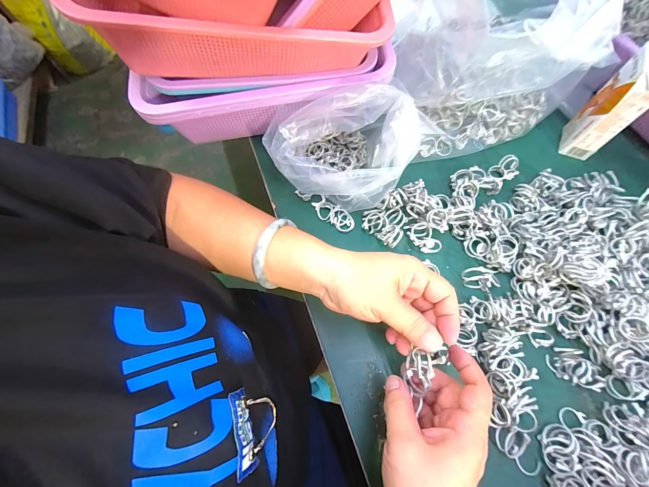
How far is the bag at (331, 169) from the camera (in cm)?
32.3
